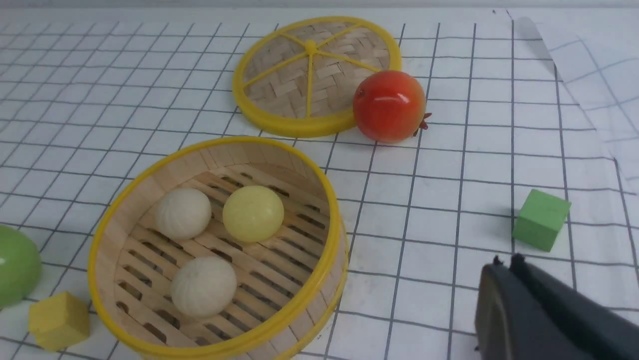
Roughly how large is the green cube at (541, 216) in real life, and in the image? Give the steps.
Physical size ≈ 4.7 cm
Edges: (530, 245), (551, 195)
Size in pixels = √((551 − 530)² + (245 − 195)²) = 54 px
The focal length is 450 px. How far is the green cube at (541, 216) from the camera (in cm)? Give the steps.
Distance = focal length × physical size / size in pixels = 450 × 4.7 / 54 = 39.2 cm
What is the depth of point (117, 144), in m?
0.59
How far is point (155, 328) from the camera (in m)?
0.40
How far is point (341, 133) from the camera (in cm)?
53.4
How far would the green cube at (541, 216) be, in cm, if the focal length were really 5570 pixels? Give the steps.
Distance = focal length × physical size / size in pixels = 5570 × 4.7 / 54 = 484.8 cm
